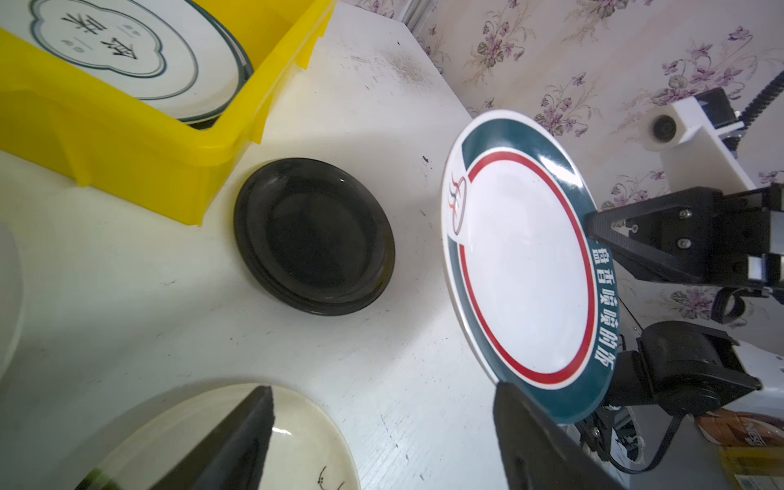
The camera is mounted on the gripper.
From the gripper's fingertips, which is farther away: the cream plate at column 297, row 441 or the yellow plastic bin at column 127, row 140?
yellow plastic bin
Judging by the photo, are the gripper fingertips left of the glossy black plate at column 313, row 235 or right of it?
right
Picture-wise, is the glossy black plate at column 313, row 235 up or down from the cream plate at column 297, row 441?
up
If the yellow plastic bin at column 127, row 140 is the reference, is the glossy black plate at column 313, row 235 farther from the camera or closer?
farther
